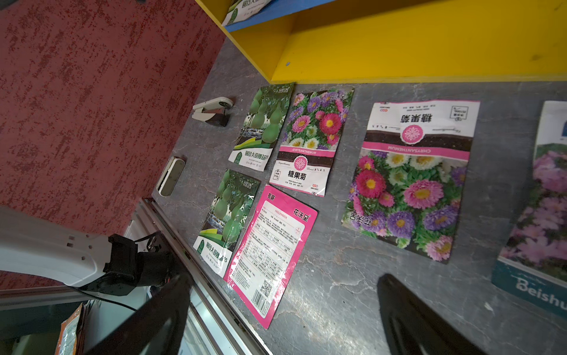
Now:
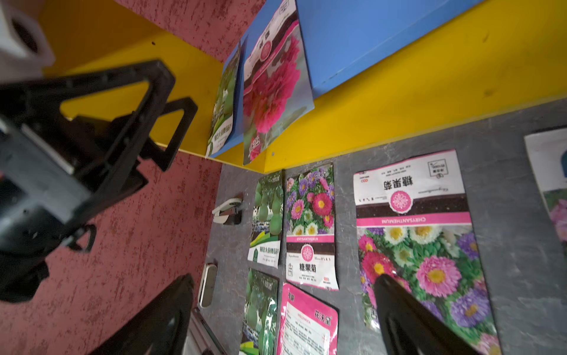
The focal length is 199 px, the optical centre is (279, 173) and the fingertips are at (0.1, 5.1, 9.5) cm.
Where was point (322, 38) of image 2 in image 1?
out of view
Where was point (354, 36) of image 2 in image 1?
out of view
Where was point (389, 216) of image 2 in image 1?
[397, 144]
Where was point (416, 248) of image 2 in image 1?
[411, 173]
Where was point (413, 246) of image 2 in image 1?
[409, 171]
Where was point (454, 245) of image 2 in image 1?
[447, 174]
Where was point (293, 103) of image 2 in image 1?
out of view
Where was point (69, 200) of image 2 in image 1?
out of view
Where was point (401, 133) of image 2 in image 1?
[439, 74]
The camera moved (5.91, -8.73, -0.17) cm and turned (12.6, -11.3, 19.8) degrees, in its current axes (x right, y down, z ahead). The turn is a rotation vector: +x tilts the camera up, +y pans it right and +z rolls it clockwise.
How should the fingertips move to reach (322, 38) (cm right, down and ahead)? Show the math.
Match in image 1: out of view, so can't triangulate
Depth by eye ≈ 17.0 cm
Right of the camera ≈ 3.7 cm
Down from the camera ≈ -10.7 cm
From the fingertips = (right, down, depth) − fingertips = (3.7, -10.7, 17.0) − (0.1, 5.1, 9.5) = (3.6, -15.8, 7.5) cm
Between the fingers? no
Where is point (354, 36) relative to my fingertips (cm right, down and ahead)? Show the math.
Match in image 1: out of view, so can't triangulate
Depth by eye ≈ 14.1 cm
Right of the camera ≈ 5.3 cm
Down from the camera ≈ -9.1 cm
From the fingertips = (right, down, depth) − fingertips = (5.3, -9.1, 14.1) − (0.1, 5.1, 9.5) = (5.2, -14.2, 4.6) cm
Between the fingers? no
